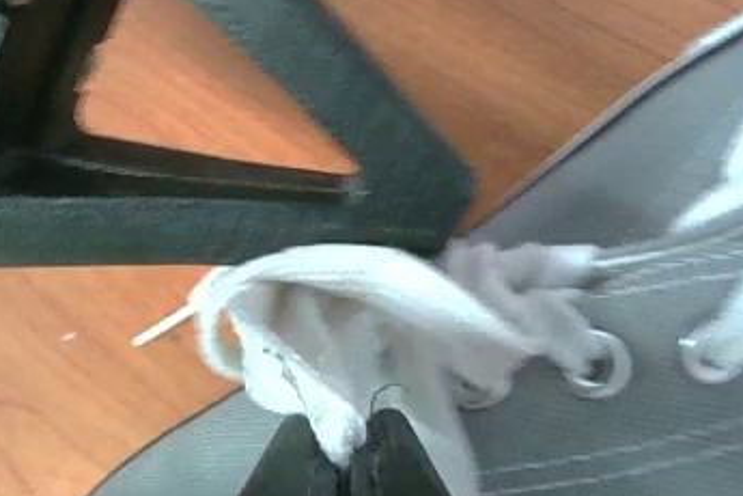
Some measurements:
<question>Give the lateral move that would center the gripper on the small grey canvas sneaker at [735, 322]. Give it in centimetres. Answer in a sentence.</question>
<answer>With respect to the gripper tips, the lateral displacement of the small grey canvas sneaker at [735, 322] is 5.3 cm right.</answer>
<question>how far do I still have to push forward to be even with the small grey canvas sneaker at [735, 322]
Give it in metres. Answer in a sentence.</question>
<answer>Counting only the direction the gripper points, the small grey canvas sneaker at [735, 322] is ahead of the jaw tips by 0.023 m.</answer>
